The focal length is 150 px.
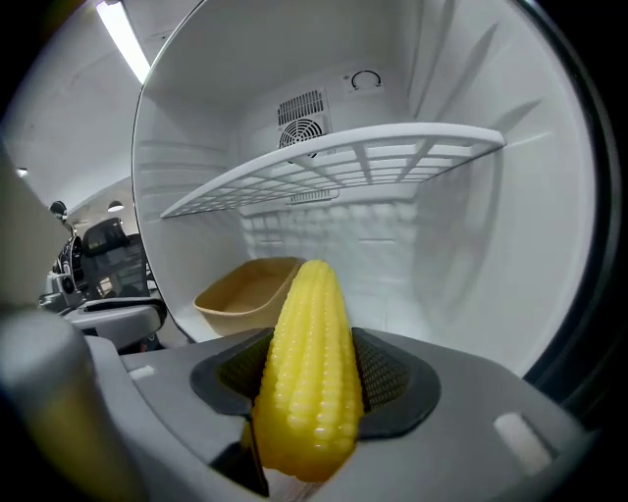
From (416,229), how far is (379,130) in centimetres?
19.7

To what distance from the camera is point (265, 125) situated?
23.9 centimetres

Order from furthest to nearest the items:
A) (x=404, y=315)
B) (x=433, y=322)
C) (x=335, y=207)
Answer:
(x=335, y=207) > (x=404, y=315) > (x=433, y=322)

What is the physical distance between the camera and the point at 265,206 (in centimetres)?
29.8

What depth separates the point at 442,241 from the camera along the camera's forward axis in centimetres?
11.9

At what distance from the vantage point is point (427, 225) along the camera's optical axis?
6.26 inches

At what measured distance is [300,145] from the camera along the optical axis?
0.066 m

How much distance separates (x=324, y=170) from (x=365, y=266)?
0.615ft

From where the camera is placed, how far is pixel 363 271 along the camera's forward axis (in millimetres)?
254

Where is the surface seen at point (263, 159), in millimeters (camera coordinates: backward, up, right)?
(-75, 53, -29)

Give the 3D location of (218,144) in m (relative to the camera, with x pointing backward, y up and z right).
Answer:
(-0.247, 0.233, -0.209)

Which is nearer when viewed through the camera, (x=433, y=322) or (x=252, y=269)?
(x=433, y=322)

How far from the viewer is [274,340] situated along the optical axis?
7.9 cm

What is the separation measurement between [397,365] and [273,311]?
0.138 m

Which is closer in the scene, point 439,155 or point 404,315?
point 439,155

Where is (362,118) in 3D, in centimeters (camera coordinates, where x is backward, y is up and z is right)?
(-18.0, 21.0, 7.5)

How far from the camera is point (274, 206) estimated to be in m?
0.291

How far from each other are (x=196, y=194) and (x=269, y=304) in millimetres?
132

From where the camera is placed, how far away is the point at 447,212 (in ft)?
0.339

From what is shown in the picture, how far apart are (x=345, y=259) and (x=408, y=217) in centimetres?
12.6

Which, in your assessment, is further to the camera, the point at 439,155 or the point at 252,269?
the point at 252,269

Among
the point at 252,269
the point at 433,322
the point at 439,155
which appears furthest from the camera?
the point at 252,269

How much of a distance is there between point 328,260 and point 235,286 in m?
0.177
